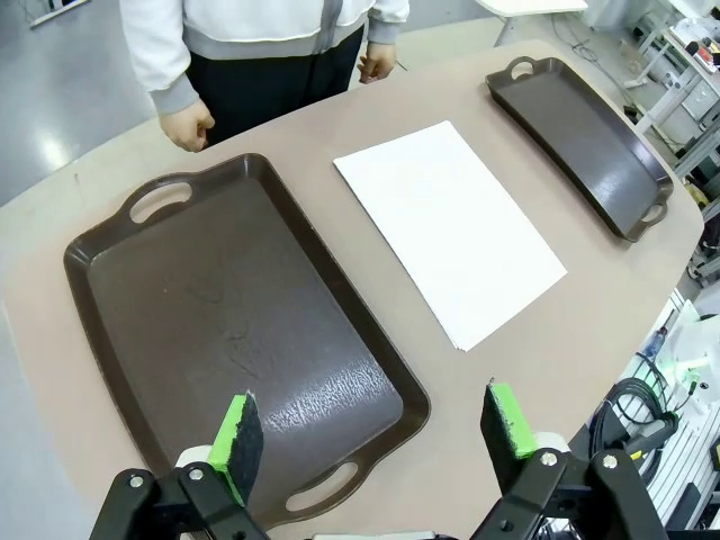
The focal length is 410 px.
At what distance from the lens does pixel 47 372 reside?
0.363m

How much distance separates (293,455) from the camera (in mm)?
383

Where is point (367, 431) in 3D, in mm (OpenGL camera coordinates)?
(7, -167, -407)

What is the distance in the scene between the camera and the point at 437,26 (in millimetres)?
2232

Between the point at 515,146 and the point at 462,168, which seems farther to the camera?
the point at 515,146

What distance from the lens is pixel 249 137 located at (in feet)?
1.745

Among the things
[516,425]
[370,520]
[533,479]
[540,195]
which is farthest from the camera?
[540,195]

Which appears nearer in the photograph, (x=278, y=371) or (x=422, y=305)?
(x=278, y=371)

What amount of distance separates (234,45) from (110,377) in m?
0.495

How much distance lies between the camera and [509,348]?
1.570 feet

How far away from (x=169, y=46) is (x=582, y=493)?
0.619 meters

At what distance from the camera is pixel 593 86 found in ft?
2.568

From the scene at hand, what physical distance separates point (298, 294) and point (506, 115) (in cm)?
48.9

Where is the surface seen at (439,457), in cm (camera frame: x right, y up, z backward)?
(8.7, -20.4, -41.3)

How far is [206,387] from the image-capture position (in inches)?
15.52

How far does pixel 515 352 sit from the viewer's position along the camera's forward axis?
47.8 cm

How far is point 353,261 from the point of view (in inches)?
19.13

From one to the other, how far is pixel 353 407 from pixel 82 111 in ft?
6.465

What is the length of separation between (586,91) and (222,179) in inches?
29.85

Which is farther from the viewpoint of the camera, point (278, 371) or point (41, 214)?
point (41, 214)

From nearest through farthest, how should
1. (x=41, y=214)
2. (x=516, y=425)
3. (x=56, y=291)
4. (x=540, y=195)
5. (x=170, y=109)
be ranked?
(x=516, y=425), (x=56, y=291), (x=170, y=109), (x=540, y=195), (x=41, y=214)

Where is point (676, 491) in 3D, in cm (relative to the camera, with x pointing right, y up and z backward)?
(66.7, -46.0, -57.5)

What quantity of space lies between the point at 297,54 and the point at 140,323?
1.549ft
